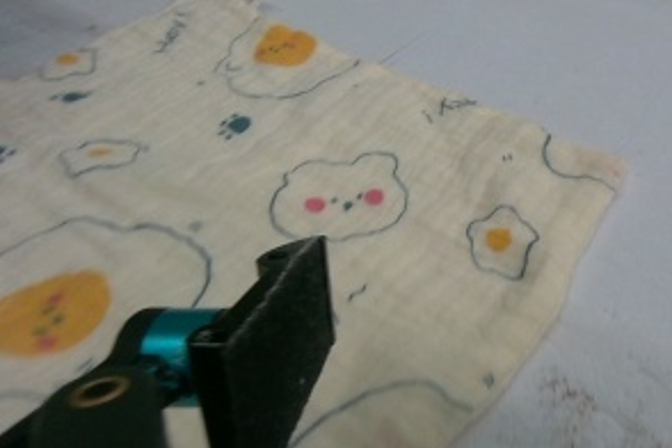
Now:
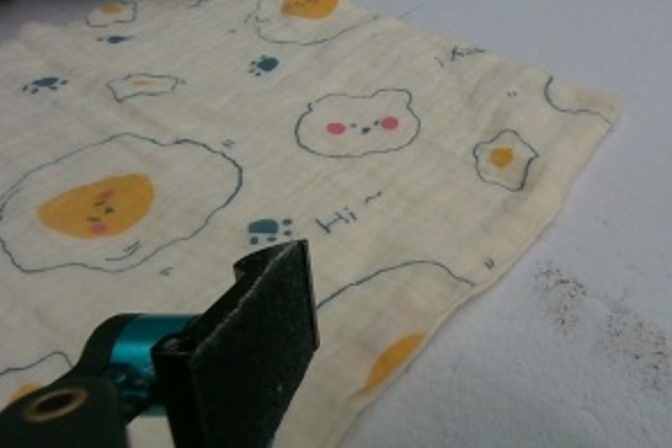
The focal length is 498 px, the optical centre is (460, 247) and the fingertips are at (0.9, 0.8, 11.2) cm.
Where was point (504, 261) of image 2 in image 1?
[504, 374]
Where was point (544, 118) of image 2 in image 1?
[543, 188]
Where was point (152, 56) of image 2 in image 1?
[111, 117]
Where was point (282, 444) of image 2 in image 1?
out of view
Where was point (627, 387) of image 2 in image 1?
out of view
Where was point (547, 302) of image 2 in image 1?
[554, 422]
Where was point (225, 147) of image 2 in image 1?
[191, 231]
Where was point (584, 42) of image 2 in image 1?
[582, 90]
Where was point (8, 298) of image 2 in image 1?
out of view
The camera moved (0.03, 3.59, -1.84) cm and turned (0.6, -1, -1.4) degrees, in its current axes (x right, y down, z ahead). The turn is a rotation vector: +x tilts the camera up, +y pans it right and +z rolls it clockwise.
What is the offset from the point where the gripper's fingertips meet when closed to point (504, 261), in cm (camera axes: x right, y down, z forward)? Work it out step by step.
Same point in image 1: (504, 374)
Lens distortion: small
With the camera's turn undone = (504, 374) rotated by (-0.6, 1, 1.4) degrees = (510, 381)
Disparity in y = 381 - 261 = 120 px
Pixels from centre = 381 - 247 = 134 px
Depth = (focal length * move down - pixels from centre * move ahead) / disparity = (498 * 3.59 - 134 * (-1.84)) / 120 = (1787.82 - (-246.56)) / 120 = 2034.38 / 120 = 17.0 cm
Right of the camera = (x - centre x) * depth / focal length = (504 - 460) * 17.0 / 498 = 1.5 cm
Down from the camera = (y - centre y) * depth / focal length = (261 - 247) * 17.0 / 498 = 0.5 cm
From the fingertips = (right, down, depth) - fingertips = (1.5, 0.5, 17.0) - (0.9, 0.8, 11.2) = (0.6, -0.3, 5.8) cm
Between the fingers? no
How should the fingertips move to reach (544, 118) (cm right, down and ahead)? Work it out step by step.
Same point in image 1: (543, 188)
Lens distortion: small
With the camera's turn undone = (543, 188) rotated by (-0.6, 1, 1.4) degrees = (553, 195)
Disparity in y = 195 - 118 = 77 px
Pixels from centre = 195 - 247 = -52 px
Depth = (focal length * move down - pixels from centre * move ahead) / disparity = (498 * 3.59 - (-52) * (-1.84)) / 77 = (1787.82 - 95.68) / 77 = 1692.14 / 77 = 22.0 cm
Right of the camera = (x - centre x) * depth / focal length = (544 - 460) * 22.0 / 498 = 3.7 cm
Down from the camera = (y - centre y) * depth / focal length = (118 - 247) * 22.0 / 498 = -5.7 cm
From the fingertips = (right, down, depth) - fingertips = (3.7, -5.7, 22.0) - (0.9, 0.8, 11.2) = (2.8, -6.5, 10.8) cm
Between the fingers? no
